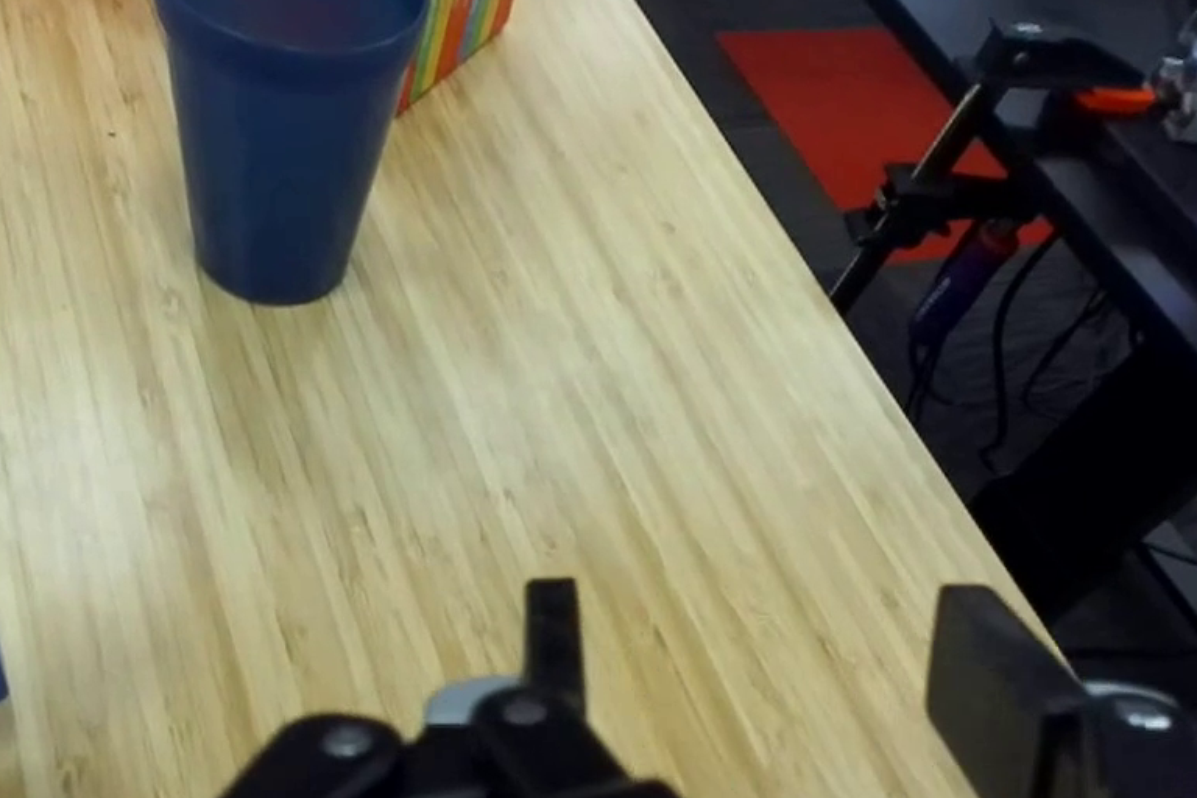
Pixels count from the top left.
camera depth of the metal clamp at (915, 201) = 603 mm
